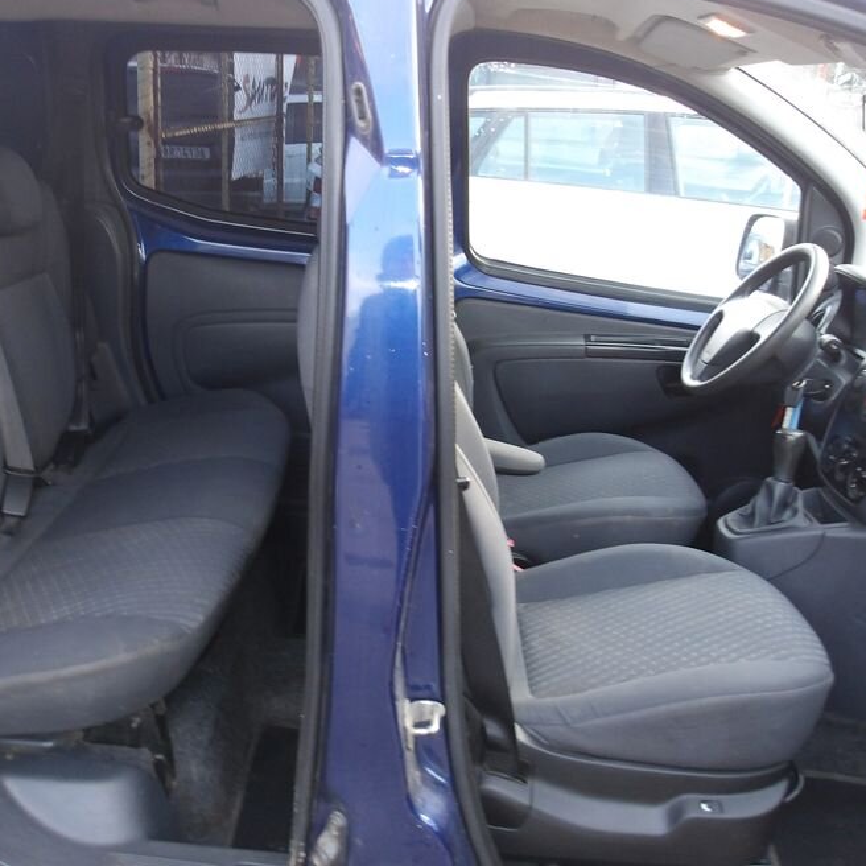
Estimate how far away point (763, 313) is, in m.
2.076
